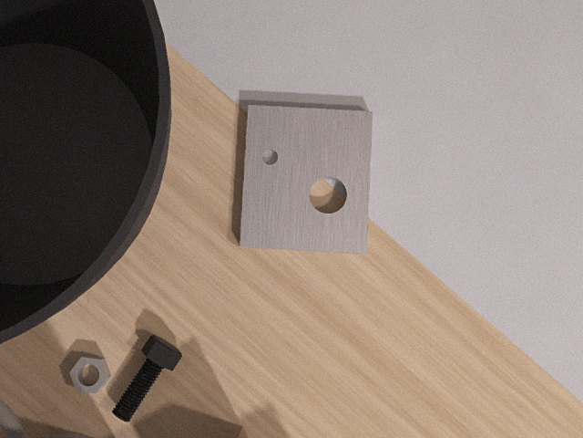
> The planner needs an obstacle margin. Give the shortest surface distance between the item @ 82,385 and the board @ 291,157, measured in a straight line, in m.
0.10m
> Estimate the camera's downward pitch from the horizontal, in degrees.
84°
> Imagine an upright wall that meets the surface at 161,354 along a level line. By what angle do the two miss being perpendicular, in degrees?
0°
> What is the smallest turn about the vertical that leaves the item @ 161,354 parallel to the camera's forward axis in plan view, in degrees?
33°
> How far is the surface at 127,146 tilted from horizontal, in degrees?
0°
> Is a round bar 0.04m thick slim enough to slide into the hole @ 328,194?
no
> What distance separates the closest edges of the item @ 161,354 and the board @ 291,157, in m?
0.07m
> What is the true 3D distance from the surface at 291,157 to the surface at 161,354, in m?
0.13m
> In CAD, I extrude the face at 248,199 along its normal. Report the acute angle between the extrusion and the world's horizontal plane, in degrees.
90°
